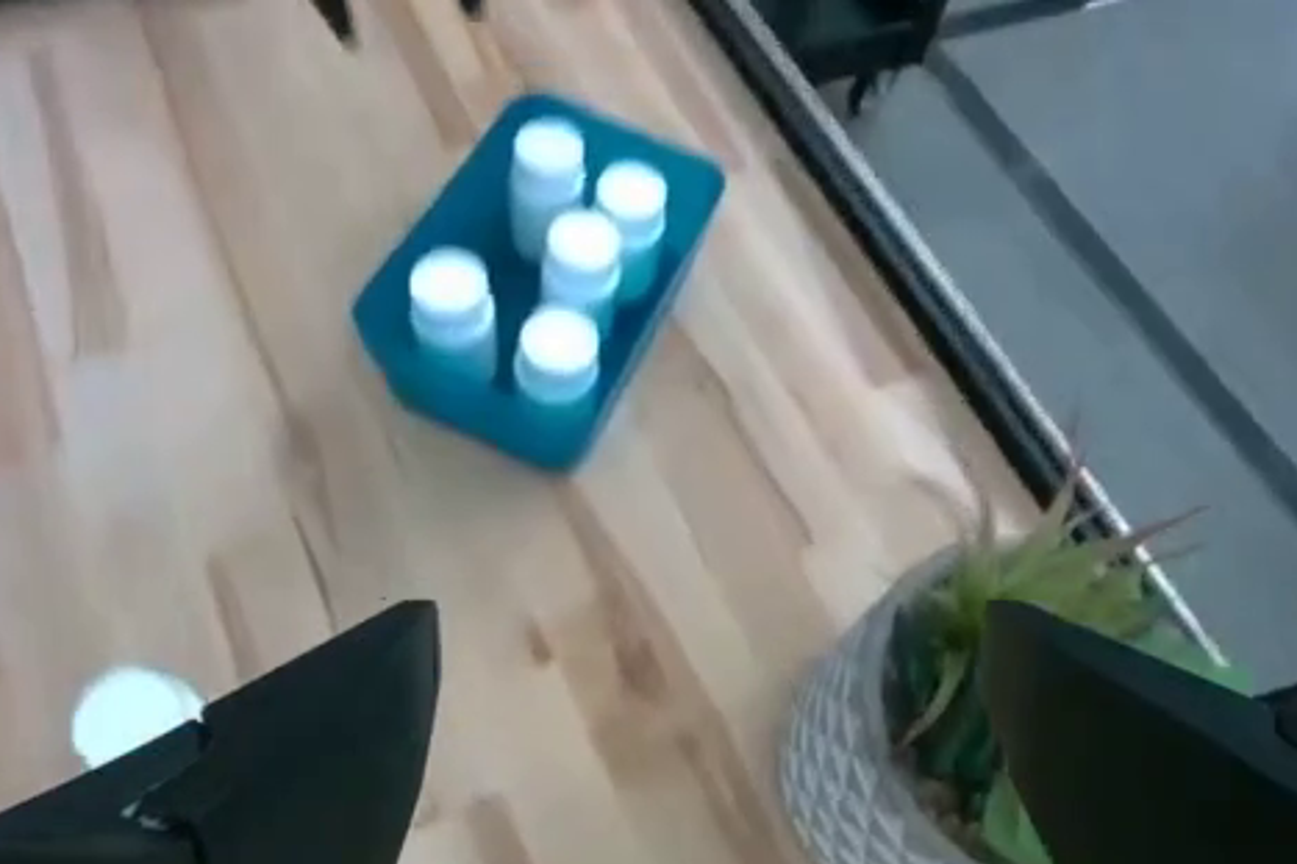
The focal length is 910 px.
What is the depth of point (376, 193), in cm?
53.1
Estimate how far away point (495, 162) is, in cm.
48.6
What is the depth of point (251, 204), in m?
0.515
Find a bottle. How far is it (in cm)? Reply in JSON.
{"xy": [551, 143], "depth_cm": 46.7}
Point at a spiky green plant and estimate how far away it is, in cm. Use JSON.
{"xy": [1056, 570], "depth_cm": 28.1}
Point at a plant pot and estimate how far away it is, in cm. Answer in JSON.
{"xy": [890, 859], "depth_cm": 31.0}
